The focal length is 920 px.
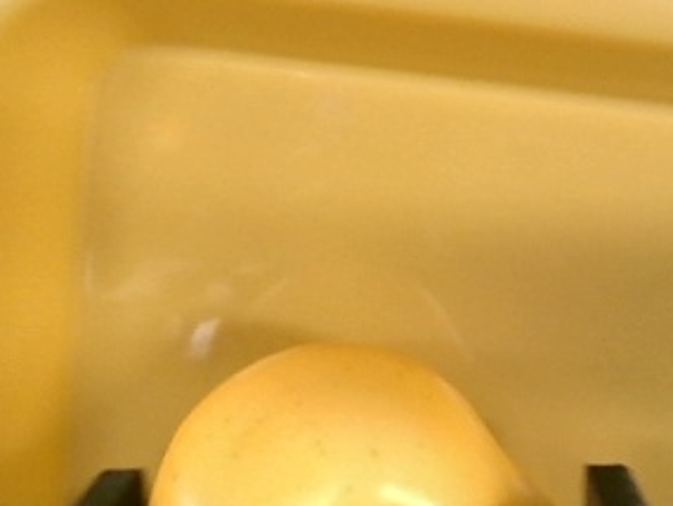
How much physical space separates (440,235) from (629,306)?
4.0 centimetres

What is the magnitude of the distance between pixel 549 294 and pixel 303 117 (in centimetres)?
5.8

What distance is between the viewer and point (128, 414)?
0.591 feet

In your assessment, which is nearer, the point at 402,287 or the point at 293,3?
the point at 293,3

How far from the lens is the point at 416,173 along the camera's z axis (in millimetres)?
171

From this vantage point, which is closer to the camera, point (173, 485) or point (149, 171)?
point (173, 485)

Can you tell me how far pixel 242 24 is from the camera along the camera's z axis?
15.6cm

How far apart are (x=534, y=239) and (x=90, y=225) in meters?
0.083

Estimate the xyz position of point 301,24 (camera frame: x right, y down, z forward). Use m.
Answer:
(-0.006, -0.038, 0.154)

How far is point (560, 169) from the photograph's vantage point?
6.68 inches

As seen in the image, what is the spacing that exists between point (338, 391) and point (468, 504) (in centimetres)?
2.6

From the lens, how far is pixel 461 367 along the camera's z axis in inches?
7.01

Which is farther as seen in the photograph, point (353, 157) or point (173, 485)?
point (353, 157)

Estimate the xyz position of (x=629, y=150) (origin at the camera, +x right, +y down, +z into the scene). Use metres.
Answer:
(0.056, -0.019, 0.169)

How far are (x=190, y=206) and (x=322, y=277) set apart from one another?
0.091ft

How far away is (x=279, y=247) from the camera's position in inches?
6.84

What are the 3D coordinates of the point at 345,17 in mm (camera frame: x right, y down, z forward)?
(2, -39, 149)

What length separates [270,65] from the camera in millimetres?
167

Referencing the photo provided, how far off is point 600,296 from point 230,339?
0.072 metres

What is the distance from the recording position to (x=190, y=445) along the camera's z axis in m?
0.146

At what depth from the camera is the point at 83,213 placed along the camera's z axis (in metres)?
0.171
